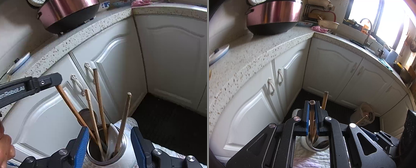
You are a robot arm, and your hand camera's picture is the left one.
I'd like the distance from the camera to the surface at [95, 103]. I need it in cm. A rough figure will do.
About 54 centimetres.
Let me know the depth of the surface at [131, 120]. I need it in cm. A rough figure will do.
About 51 centimetres.
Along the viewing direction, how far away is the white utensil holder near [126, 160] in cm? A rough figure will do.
About 19 centimetres.
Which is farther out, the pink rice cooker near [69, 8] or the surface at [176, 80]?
The surface at [176, 80].
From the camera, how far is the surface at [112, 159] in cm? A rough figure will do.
About 17 centimetres.
